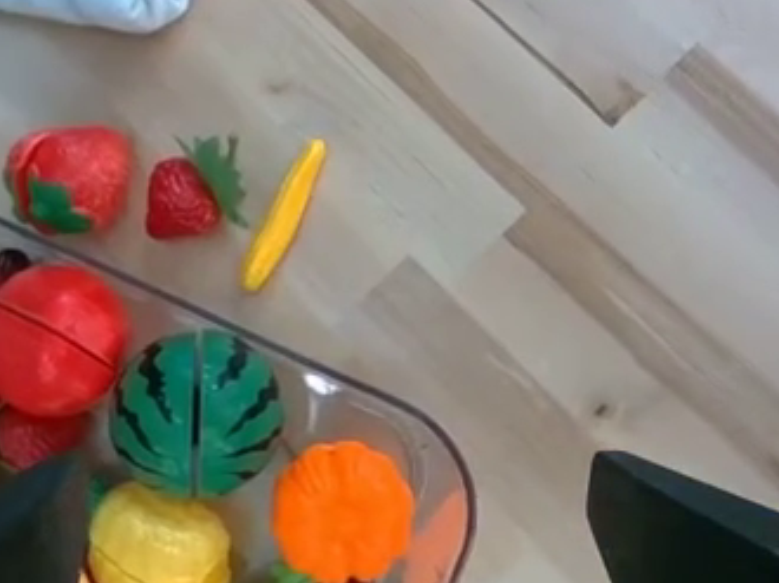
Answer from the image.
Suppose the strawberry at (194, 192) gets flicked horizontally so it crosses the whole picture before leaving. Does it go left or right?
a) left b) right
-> b
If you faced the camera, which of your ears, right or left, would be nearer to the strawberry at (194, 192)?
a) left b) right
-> b
